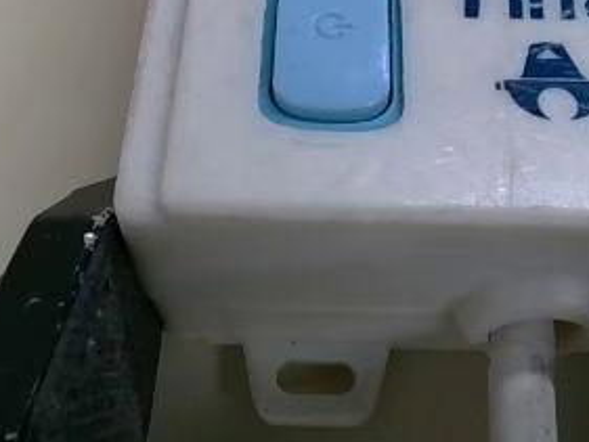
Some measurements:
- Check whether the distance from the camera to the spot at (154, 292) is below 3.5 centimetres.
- no
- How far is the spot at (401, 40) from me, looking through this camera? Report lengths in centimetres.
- Its depth is about 7.7 centimetres.
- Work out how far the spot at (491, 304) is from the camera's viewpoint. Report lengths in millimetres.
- Maybe 79 millimetres.
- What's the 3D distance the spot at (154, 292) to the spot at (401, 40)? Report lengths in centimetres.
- About 3.4 centimetres.
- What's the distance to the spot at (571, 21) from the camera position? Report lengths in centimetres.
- The camera is 7.7 centimetres from the spot at (571, 21).
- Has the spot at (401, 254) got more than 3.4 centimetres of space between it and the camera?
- yes
